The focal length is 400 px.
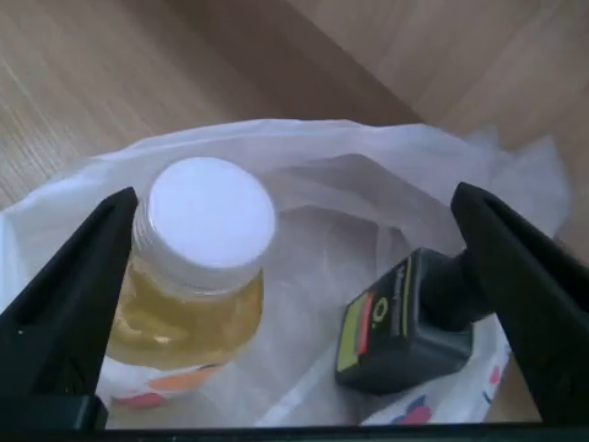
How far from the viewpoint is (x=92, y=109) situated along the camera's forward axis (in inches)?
12.89

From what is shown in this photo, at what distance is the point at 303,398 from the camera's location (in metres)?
0.256

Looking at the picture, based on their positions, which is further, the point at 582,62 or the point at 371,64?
the point at 371,64

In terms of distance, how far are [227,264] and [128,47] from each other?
33.7 cm

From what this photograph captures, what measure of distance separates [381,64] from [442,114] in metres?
0.087

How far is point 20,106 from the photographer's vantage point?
30.6cm

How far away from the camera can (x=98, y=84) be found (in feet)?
1.128

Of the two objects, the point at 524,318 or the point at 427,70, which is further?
the point at 427,70

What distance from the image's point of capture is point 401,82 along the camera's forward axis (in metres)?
0.439

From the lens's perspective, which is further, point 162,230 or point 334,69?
point 334,69

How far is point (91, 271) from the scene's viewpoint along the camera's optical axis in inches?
3.43

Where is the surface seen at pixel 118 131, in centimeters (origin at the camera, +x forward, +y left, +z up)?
(32.5, 14.9, 7.5)

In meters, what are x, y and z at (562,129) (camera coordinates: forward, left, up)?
(0.363, -0.232, 0.080)

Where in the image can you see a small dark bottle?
[405, 325]

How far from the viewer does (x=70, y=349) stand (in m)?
0.075

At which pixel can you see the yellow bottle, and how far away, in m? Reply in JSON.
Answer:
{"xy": [198, 283], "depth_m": 0.137}

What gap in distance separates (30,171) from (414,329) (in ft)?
0.932

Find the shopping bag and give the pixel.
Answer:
[363, 160]

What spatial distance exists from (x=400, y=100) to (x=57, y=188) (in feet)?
1.231

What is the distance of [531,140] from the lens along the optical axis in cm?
38.3
